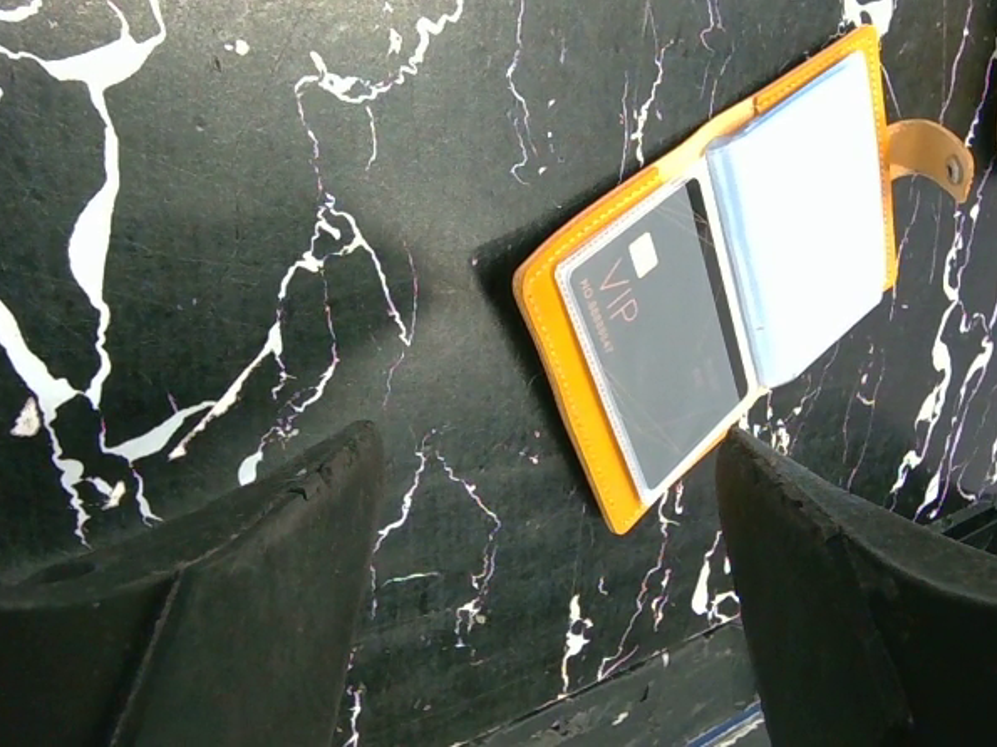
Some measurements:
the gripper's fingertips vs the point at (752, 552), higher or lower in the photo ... higher
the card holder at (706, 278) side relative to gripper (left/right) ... right
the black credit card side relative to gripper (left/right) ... right
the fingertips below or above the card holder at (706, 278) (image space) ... below
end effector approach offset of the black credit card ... 6.6 cm
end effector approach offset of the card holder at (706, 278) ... 7.7 cm
